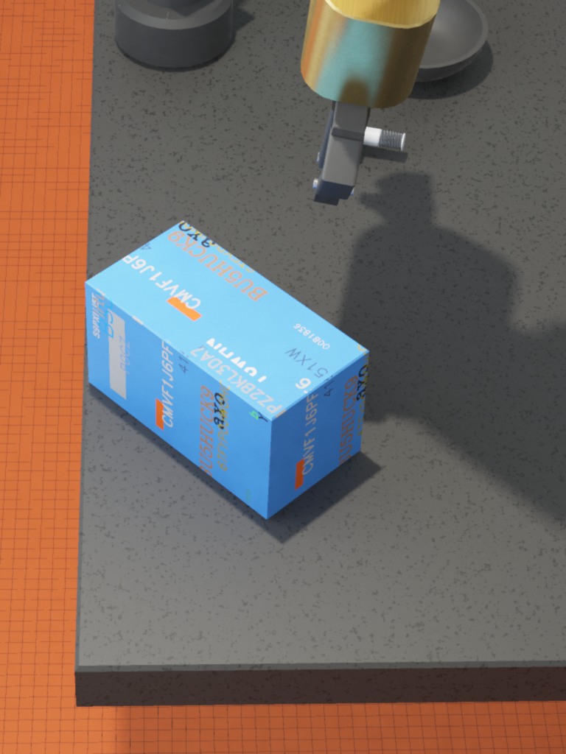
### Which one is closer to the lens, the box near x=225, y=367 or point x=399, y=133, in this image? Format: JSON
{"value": "box near x=225, y=367"}

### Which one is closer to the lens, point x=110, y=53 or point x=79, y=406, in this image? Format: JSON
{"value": "point x=110, y=53"}

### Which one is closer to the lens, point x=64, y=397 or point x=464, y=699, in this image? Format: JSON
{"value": "point x=464, y=699"}

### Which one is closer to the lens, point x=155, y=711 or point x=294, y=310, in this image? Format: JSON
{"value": "point x=294, y=310"}

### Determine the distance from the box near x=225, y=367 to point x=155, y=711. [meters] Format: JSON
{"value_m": 0.84}

